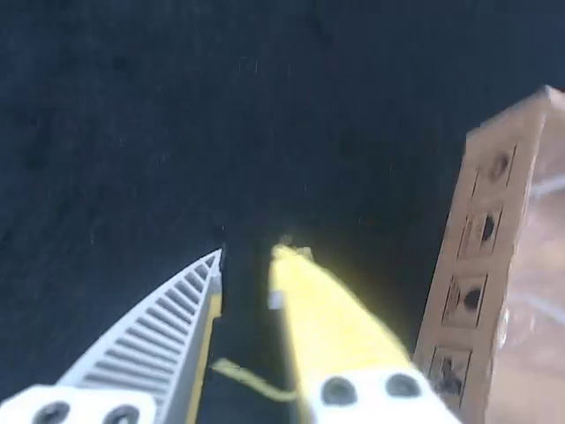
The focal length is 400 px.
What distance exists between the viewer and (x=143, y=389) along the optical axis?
0.262 feet

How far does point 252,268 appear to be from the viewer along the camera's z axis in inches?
7.33

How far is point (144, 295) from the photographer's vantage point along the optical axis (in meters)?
0.173

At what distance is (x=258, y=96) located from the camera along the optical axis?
20.8 cm

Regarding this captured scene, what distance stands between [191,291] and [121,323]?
2.1cm

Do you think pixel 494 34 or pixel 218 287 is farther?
pixel 494 34

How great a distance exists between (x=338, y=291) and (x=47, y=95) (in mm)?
160

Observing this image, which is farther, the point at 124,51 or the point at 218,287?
the point at 124,51

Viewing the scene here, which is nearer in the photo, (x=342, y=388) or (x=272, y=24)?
(x=342, y=388)

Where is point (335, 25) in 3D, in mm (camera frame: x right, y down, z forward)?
(35, -104, 228)

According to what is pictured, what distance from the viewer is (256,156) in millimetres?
200

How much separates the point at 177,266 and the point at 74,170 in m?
0.062

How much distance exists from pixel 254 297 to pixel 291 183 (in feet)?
0.193

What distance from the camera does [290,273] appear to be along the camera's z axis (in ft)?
0.402

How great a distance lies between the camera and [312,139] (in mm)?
209

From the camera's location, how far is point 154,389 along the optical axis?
80mm

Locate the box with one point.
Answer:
[494,266]

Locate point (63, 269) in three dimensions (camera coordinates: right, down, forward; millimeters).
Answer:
(-88, 26, 168)
